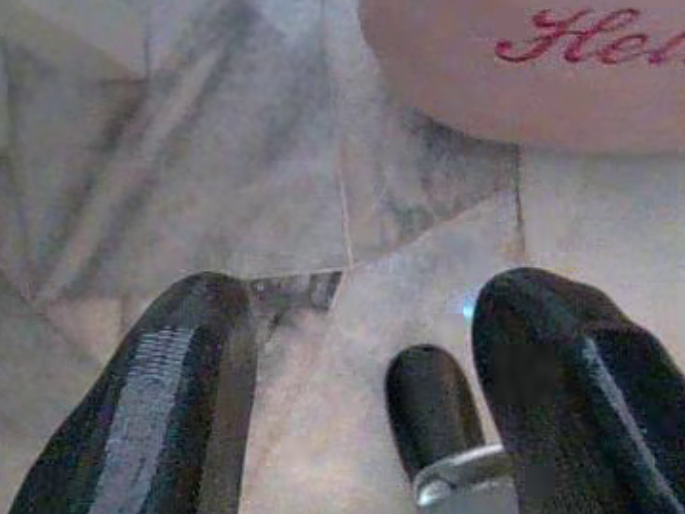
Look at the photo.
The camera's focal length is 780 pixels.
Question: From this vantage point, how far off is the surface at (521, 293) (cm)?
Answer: Maybe 9.2 centimetres.

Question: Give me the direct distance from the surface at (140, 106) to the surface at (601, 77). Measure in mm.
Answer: roughly 395 millimetres

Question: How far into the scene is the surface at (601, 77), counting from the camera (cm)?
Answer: It's 45.7 centimetres away.

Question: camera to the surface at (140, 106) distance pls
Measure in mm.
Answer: 675 millimetres or so.

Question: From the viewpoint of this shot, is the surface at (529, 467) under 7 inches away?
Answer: Yes

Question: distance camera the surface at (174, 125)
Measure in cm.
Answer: 67.1 centimetres or so.

